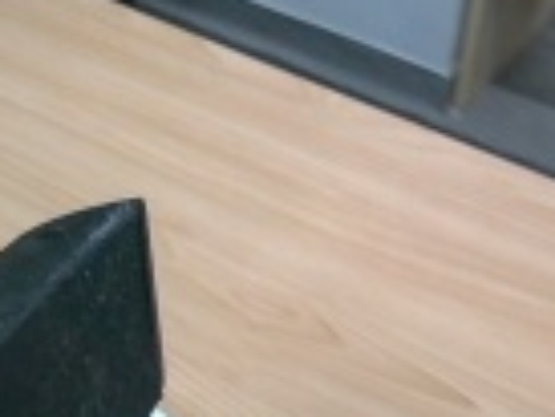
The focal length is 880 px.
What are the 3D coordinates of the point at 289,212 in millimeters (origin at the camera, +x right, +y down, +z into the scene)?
(9, 2, 488)

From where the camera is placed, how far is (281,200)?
1.627ft

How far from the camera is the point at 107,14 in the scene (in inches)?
25.57

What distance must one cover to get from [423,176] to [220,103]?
0.139 m

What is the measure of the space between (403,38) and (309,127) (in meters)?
1.143

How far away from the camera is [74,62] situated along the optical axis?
1.953 ft

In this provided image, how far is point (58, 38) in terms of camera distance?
2.028 feet

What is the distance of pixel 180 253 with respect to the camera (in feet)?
1.514

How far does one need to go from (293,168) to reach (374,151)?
0.173 feet

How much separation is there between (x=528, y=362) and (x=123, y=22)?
14.98 inches

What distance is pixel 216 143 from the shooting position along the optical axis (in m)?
0.536

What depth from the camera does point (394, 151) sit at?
0.538 meters

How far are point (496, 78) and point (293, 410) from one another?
4.825 ft

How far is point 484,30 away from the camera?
1.596 metres

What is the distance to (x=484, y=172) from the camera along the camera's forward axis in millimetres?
527

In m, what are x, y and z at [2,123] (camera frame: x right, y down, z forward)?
(-0.152, -0.049, 0.539)

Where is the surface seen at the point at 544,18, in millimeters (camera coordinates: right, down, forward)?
(597, -428, 1888)

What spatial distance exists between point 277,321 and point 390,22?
1.298 metres
